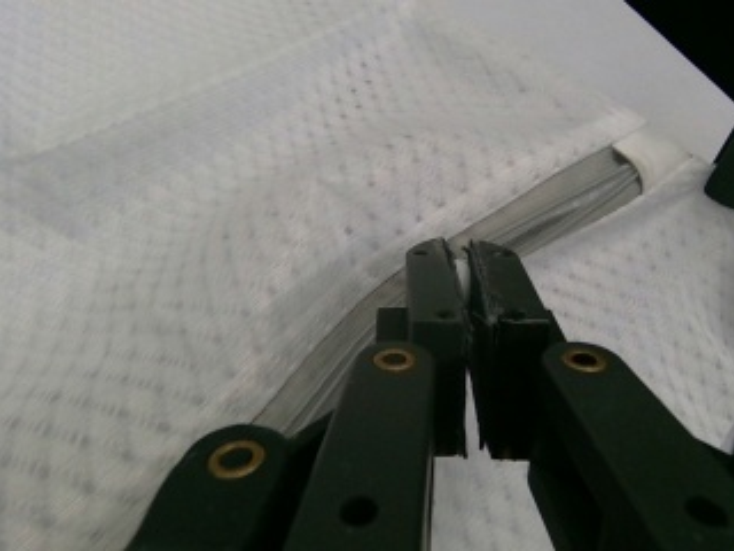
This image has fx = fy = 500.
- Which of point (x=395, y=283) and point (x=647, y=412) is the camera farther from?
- It's point (x=395, y=283).
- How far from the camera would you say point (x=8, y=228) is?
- Estimated at 0.136 meters.
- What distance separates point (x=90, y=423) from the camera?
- 0.115 meters or so.
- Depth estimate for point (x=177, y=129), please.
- Maybe 0.164 meters.
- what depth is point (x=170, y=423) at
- Around 0.098 meters.
